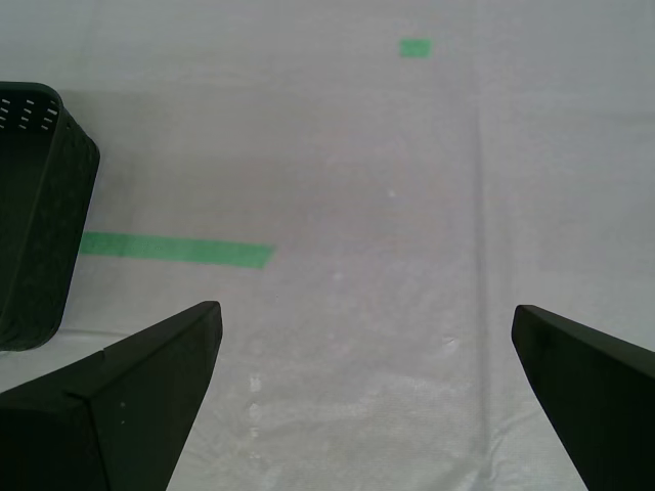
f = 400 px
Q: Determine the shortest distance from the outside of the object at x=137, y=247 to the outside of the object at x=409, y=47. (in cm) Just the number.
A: 22
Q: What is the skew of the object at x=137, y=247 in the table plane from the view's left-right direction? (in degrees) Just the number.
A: 5
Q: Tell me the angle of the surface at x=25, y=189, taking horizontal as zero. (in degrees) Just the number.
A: 1
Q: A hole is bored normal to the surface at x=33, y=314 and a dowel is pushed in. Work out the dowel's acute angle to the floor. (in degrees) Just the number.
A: 4
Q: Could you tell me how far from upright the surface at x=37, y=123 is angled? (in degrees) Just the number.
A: 8
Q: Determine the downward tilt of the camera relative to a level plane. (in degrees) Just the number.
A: 73
